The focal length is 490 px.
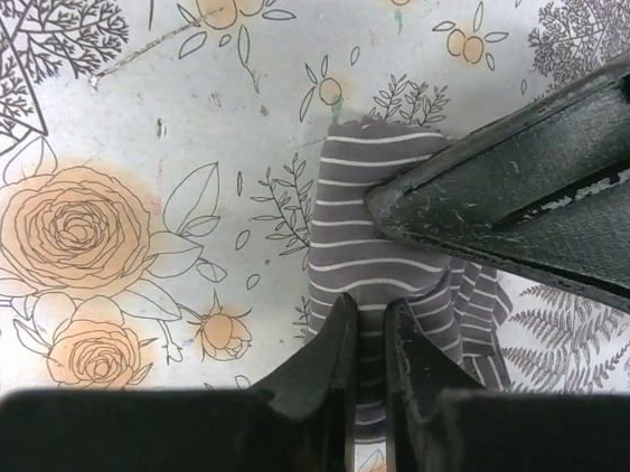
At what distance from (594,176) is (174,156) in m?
0.118

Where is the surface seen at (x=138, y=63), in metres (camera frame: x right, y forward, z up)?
(-0.049, 0.144, 0.049)

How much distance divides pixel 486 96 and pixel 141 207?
0.130 metres

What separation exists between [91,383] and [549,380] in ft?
0.684

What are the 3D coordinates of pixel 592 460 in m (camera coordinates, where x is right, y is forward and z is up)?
(0.017, 0.028, -0.014)

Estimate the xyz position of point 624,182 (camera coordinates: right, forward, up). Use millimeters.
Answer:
(75, 108, 13)

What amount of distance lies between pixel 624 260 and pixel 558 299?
120mm

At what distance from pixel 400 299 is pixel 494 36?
110 mm

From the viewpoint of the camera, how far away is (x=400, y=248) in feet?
0.463

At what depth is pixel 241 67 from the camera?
0.152 metres

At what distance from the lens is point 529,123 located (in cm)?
11.1

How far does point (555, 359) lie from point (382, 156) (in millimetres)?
163

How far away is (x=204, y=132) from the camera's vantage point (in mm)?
154

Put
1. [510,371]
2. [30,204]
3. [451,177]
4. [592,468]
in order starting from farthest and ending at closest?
[510,371]
[30,204]
[451,177]
[592,468]

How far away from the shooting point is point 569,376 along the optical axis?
241 millimetres

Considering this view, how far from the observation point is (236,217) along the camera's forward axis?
16.4 centimetres

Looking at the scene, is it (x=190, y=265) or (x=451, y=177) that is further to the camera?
(x=190, y=265)

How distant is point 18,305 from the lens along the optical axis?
5.93 inches

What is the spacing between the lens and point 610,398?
0.031 m

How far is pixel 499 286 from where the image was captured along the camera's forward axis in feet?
0.677

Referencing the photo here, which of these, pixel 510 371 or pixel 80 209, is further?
pixel 510 371

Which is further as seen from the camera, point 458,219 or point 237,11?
point 237,11

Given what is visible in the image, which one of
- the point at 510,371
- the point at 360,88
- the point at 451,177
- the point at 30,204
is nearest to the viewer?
the point at 451,177
